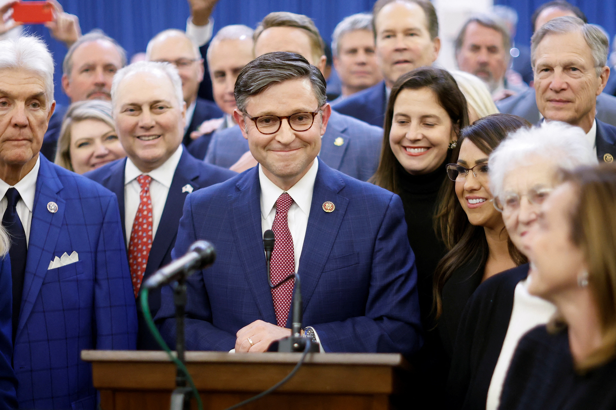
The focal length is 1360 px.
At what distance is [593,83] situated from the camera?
6258 millimetres

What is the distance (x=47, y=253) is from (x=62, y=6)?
10443 millimetres

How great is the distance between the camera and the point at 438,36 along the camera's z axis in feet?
27.9

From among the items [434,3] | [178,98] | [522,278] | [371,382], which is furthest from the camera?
[434,3]

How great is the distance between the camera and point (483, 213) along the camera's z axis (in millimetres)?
5176

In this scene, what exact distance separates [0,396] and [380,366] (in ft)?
5.14

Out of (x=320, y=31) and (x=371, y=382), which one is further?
(x=320, y=31)

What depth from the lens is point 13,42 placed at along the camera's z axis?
545 centimetres

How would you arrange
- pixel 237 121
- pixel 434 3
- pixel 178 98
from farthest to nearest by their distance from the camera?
pixel 434 3, pixel 178 98, pixel 237 121

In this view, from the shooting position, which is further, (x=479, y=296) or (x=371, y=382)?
(x=479, y=296)

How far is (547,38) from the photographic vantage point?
6328 millimetres

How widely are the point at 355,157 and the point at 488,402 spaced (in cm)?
290

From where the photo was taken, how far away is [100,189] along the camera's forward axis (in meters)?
5.72

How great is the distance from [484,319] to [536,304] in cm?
37

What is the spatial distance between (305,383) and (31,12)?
577 cm

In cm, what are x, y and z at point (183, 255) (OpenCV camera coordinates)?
(-47, 19, 513)

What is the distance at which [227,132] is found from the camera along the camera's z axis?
25.3 feet

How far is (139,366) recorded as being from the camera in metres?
3.74

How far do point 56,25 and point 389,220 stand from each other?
5.92m

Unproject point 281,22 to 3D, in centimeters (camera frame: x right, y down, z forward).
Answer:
(-15, -101, 752)

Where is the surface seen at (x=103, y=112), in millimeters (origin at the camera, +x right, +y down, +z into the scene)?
(-1174, -534, 7793)

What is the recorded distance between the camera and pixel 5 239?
192 inches

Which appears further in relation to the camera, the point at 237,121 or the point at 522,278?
the point at 237,121
